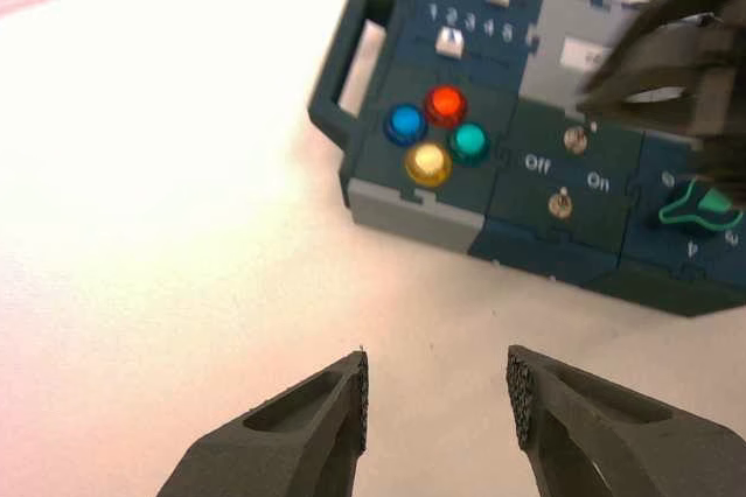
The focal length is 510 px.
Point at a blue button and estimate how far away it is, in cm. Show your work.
Pixel: (404, 123)
Edge pixels: (396, 106), (412, 143)
Size in pixels = √((412 − 396)² + (143 − 106)²) = 40 px
Actual size ≈ 2.9 cm
Distance = focal length × actual size ÷ size in pixels = 510 × 2.9 ÷ 40 = 37.0 cm
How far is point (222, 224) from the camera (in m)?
0.439
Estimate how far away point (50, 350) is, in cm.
41.4
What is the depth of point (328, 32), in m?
0.478
